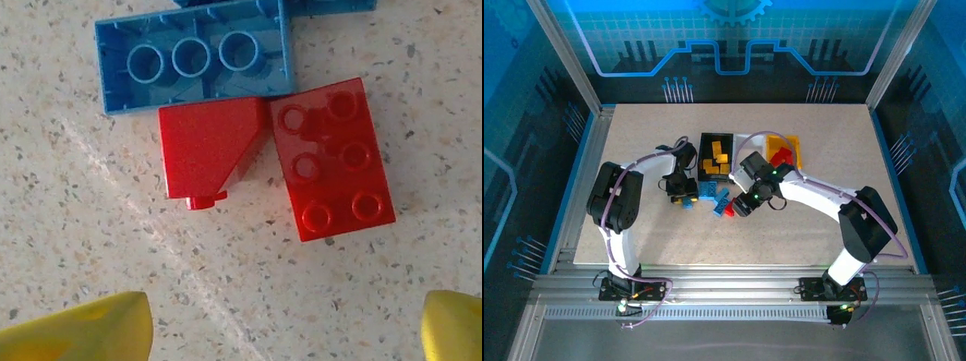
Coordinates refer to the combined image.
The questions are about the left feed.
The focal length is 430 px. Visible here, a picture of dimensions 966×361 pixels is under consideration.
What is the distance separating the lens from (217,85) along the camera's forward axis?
0.478ft

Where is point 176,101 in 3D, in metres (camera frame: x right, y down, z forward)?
(-0.022, -0.026, 0.144)

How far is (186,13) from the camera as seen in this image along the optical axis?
0.137m

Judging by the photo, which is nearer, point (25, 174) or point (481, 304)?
point (481, 304)

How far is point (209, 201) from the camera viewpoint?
0.142 m

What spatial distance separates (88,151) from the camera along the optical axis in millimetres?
176

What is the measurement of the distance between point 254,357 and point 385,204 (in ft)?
0.272

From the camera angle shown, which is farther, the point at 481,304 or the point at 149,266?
the point at 149,266

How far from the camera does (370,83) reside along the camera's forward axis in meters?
0.147

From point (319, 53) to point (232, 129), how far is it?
0.048 metres

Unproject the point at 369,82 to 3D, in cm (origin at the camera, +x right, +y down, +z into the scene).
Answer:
(4.6, -3.5, 14.8)

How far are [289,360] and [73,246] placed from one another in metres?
0.098

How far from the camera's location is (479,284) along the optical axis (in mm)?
147

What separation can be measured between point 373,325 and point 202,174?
0.282 ft

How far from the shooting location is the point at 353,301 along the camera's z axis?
159mm

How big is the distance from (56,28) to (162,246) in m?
0.097

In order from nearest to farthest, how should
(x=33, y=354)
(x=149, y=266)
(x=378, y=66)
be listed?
(x=33, y=354), (x=378, y=66), (x=149, y=266)

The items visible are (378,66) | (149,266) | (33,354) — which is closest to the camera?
(33,354)

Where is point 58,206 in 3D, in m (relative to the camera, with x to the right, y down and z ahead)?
(-0.074, 0.010, 0.182)

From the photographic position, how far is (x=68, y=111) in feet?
0.576

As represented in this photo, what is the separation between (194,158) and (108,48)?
0.050m

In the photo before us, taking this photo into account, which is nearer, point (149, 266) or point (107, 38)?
point (107, 38)

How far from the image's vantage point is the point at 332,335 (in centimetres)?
16.2
